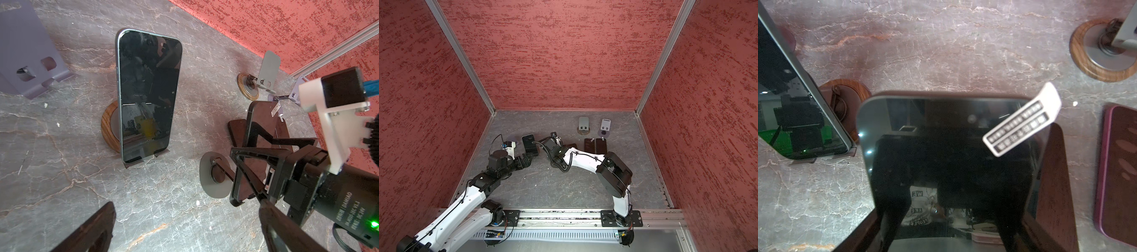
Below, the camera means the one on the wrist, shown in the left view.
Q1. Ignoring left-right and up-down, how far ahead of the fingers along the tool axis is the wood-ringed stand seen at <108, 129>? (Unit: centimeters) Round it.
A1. 13 centimeters

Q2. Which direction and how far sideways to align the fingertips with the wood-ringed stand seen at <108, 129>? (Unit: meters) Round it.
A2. left: 0.11 meters

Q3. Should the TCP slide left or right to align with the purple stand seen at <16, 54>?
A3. left

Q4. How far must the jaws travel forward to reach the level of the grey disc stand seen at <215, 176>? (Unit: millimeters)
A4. 148 millimeters

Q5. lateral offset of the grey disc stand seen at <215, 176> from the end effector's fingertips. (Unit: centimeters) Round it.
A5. right: 6 centimeters

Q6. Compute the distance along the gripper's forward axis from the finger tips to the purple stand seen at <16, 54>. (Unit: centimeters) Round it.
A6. 11 centimeters

